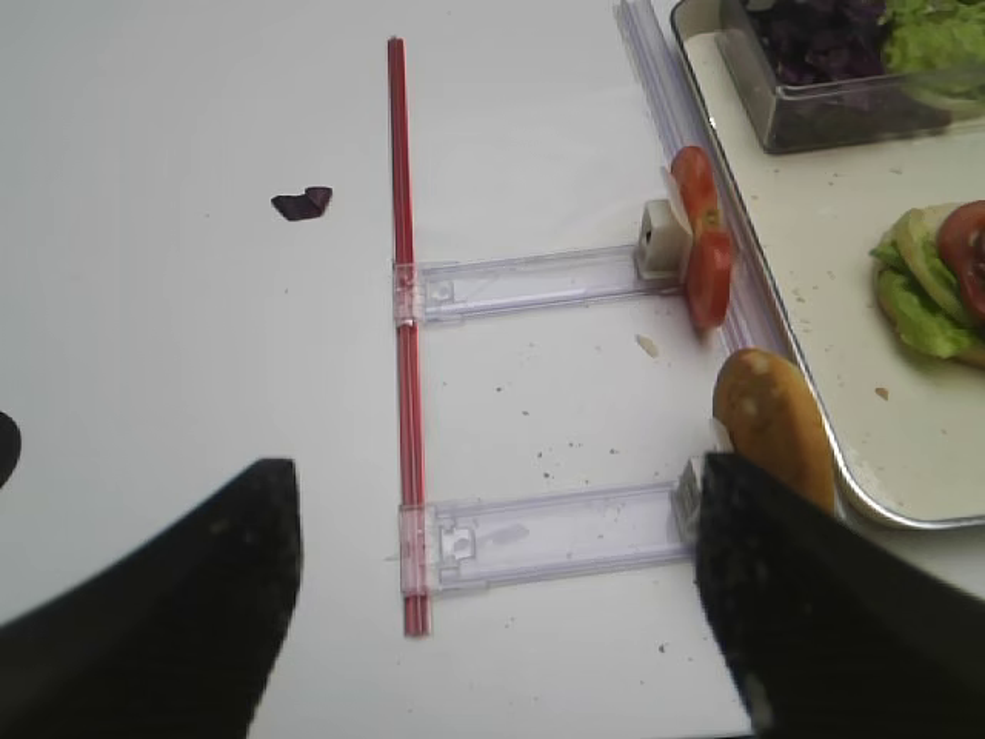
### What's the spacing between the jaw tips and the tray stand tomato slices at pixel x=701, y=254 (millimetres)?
My estimate: 259 millimetres.

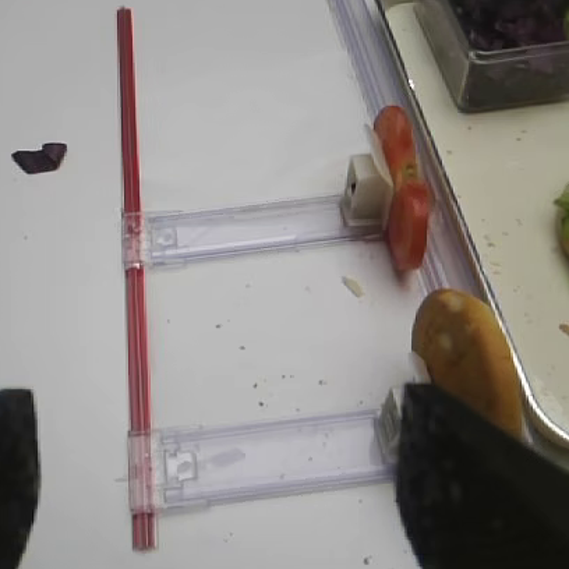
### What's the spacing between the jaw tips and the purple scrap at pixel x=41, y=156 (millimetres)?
My estimate: 369 millimetres.

